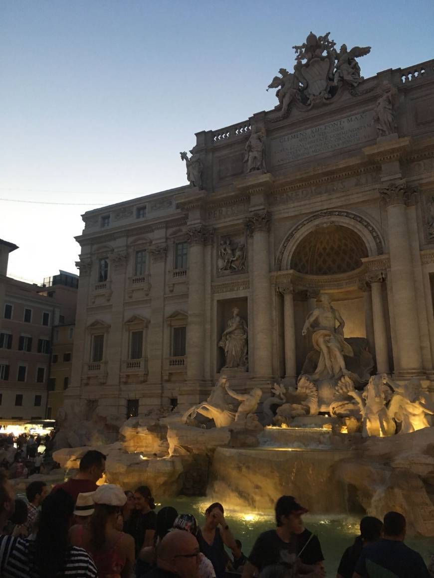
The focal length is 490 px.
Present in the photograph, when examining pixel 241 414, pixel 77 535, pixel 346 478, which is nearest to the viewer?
pixel 77 535

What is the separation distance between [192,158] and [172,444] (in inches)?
603

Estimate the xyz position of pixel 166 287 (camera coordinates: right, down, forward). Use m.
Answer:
(-2.65, -0.09, 25.50)

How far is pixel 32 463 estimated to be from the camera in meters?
19.2

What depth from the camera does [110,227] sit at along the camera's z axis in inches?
1110

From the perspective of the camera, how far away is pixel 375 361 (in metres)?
19.5

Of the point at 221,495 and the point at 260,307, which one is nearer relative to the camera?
the point at 221,495

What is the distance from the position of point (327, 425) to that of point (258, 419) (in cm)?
335

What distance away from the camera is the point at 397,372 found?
17.8 m

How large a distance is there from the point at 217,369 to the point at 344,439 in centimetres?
954

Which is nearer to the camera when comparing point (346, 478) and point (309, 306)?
point (346, 478)

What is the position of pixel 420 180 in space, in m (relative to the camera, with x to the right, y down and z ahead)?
(8.09, -4.32, 19.36)

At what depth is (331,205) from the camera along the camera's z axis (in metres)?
20.9

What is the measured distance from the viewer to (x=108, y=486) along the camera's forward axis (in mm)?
3533

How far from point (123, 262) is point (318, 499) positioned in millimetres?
18642

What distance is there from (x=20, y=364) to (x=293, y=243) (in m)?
24.2

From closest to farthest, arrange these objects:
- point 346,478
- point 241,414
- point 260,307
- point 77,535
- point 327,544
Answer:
point 77,535 < point 327,544 < point 346,478 < point 241,414 < point 260,307

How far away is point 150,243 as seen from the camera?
87.8 ft

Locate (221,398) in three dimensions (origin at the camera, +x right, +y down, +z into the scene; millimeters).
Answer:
(167, 3874, 17141)

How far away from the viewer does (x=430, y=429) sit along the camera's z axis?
38.4 feet

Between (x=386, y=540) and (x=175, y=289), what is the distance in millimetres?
21945

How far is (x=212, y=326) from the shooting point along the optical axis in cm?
2286

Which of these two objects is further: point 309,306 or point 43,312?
point 43,312
